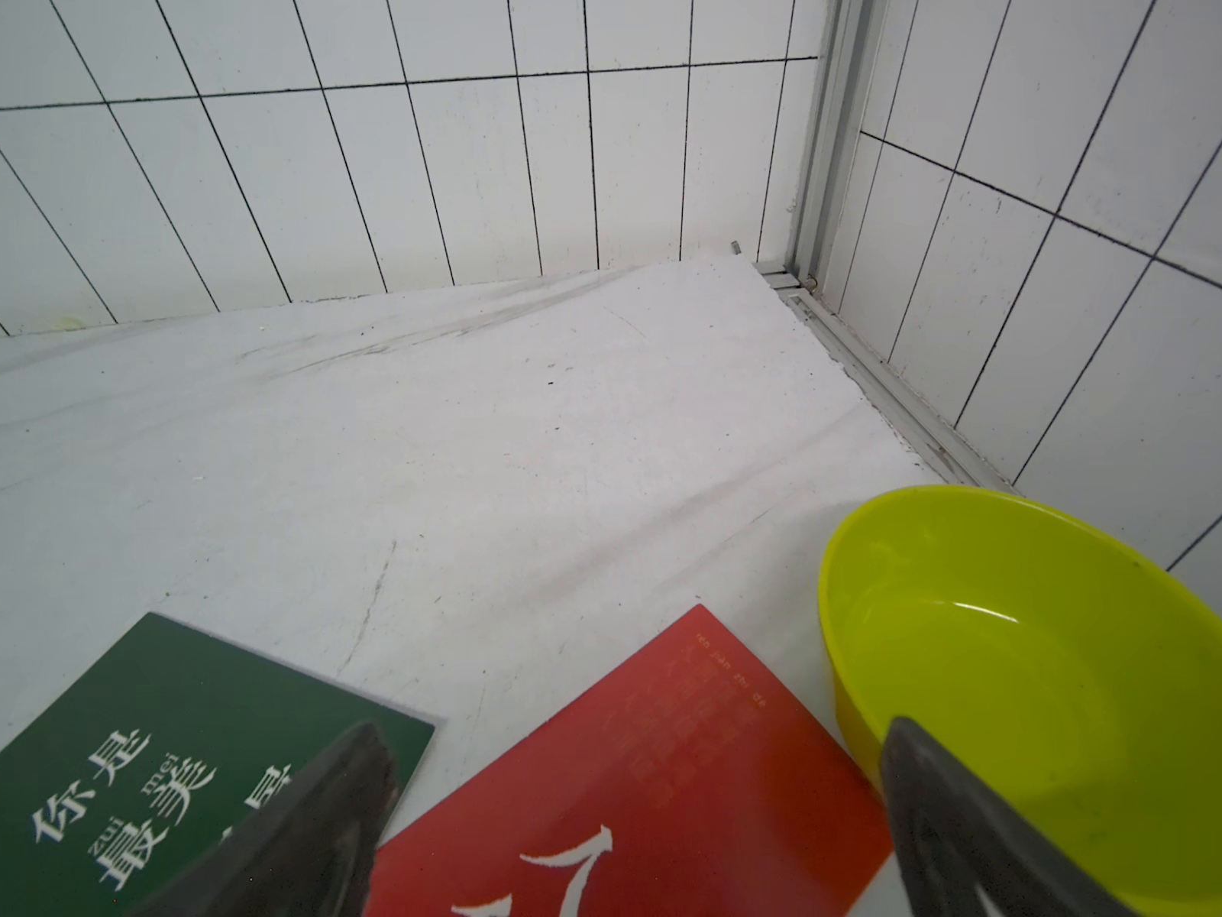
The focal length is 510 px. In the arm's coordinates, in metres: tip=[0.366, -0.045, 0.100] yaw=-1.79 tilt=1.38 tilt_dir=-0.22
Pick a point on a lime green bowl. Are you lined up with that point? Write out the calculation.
Lime green bowl: pixel (1003, 625)
Where the gripper would land if it went straight down: (632, 895)
Gap right in the picture: about 0.137 m
Gap up in the picture: about 0.070 m
Picture right, in the arm's axes = (cos(yaw), sin(yaw)) = (cos(-1.79), sin(-1.79)) = (-0.217, -0.976)
Picture up, in the arm's axes = (-sin(yaw), cos(yaw)) = (0.976, -0.217)
Move = gap right * picture right + gap up * picture up = 0.137 * (-0.217, -0.976) + 0.070 * (0.976, -0.217) = (0.039, -0.149) m
Goal = tip + move = (0.366, -0.045) + (0.039, -0.149) = (0.405, -0.194) m
Distance to move = sqrt(0.039^2 + (-0.149)^2) = 0.154 m
Lined up (within 0.02 m)? 0.154 >= 0.02, so no
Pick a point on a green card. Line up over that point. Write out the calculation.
Green card: pixel (178, 733)
Where the gripper would land if it went straight down: (632, 895)
Gap right in the picture: about -0.158 m
Gap up in the picture: about 0.042 m
Picture right, in the arm's axes = (cos(yaw), sin(yaw)) = (cos(-1.79), sin(-1.79)) = (-0.217, -0.976)
Picture up, in the arm's axes = (-sin(yaw), cos(yaw)) = (0.976, -0.217)
Move = gap right * picture right + gap up * picture up = -0.158 * (-0.217, -0.976) + 0.042 * (0.976, -0.217) = (0.075, 0.145) m
Goal = tip + move = (0.366, -0.045) + (0.075, 0.145) = (0.441, 0.100) m
Distance to move = sqrt(0.075^2 + 0.145^2) = 0.163 m
Lined up to begin with (within 0.02 m)? 0.163 >= 0.02, so no
